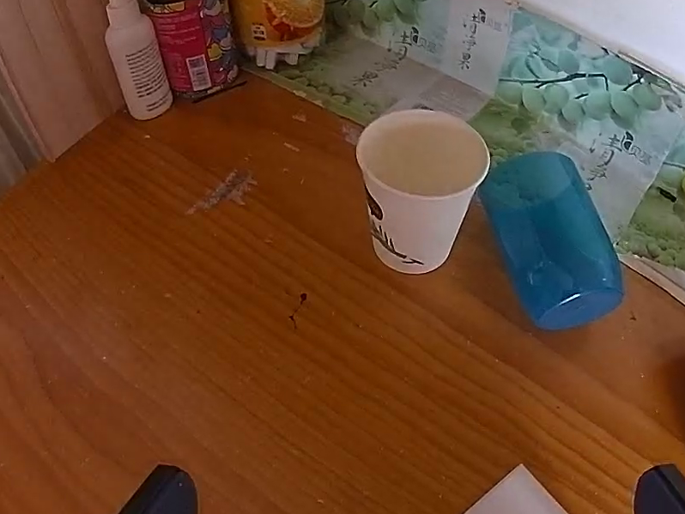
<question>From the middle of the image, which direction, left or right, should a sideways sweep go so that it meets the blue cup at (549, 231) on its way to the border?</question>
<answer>right</answer>
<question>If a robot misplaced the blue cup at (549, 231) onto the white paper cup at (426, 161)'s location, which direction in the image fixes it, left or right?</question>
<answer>right</answer>
